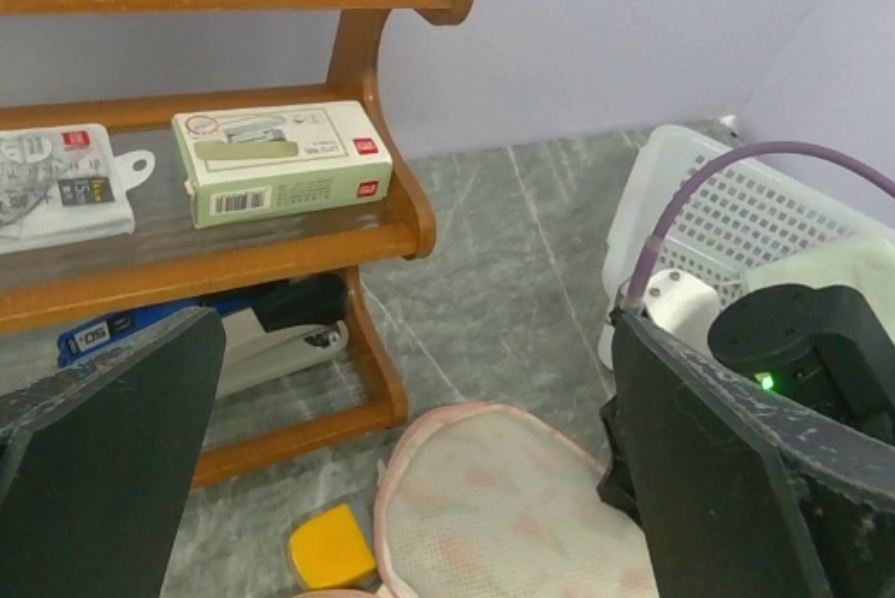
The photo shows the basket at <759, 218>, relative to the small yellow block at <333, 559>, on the right.
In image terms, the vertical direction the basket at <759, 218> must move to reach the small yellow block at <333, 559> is down.
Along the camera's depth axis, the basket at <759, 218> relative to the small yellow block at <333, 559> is farther.
